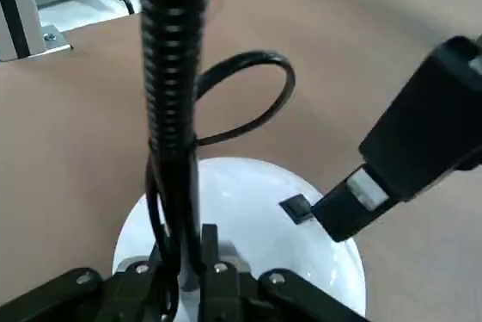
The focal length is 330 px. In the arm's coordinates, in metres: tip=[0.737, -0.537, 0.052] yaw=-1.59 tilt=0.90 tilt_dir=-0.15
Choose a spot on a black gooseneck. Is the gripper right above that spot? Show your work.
Black gooseneck: pixel (173, 52)
Spot straight below the gripper: (182, 277)
Offset right in the image ~ -0.016 m
Offset up in the image ~ -0.020 m (measured parallel to the ground, though from here the point appears above the landing spot)
Image right, in the arm's axes = (cos(yaw), sin(yaw)) = (cos(-1.59), sin(-1.59)) = (-0.019, -1.000)
Image up, in the arm's axes = (-sin(yaw), cos(yaw)) = (1.000, -0.019)
Move = offset right * image right + offset up * image up = -0.016 * (-0.019, -1.000) + (-0.020) * (1.000, -0.019) = (-0.020, 0.016) m
Goal = tip + move = (0.737, -0.537) + (-0.020, 0.016) = (0.717, -0.521) m
Distance to move = sqrt((-0.020)**2 + 0.016**2) = 0.026 m
Lined up (within 0.02 m)? 0.026 >= 0.02, so no
